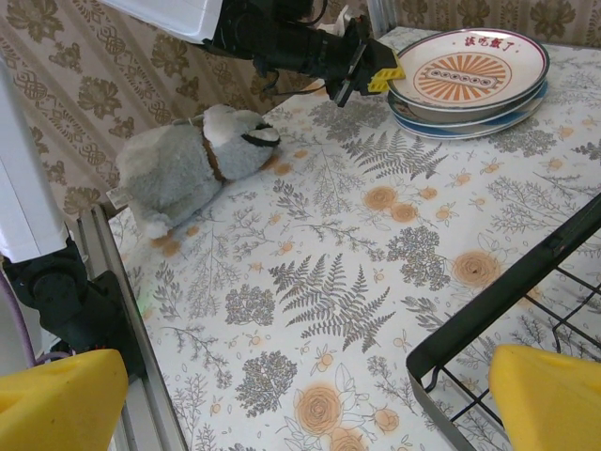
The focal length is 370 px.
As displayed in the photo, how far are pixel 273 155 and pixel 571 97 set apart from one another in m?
0.417

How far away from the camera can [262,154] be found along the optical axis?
21.61 inches

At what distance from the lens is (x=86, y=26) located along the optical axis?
1.846 feet

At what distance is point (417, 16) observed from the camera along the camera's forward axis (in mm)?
771

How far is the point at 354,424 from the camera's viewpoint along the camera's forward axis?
0.295 metres

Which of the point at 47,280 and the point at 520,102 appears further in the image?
the point at 520,102

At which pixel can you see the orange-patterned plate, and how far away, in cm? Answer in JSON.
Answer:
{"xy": [469, 66], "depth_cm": 51.0}

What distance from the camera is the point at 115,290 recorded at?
49.2cm

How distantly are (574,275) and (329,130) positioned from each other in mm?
395

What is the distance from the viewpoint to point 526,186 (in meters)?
0.393

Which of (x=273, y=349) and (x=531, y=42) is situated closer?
(x=273, y=349)

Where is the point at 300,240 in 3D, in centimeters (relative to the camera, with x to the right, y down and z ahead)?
(-0.3, 1.8, 45.3)

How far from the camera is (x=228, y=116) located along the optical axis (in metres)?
0.539

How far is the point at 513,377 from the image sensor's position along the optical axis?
85 millimetres

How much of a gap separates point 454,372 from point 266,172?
391 mm

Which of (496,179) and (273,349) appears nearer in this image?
(273,349)

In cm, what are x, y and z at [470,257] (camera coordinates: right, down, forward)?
(16.5, 3.2, 36.0)

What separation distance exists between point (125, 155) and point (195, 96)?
0.247 m
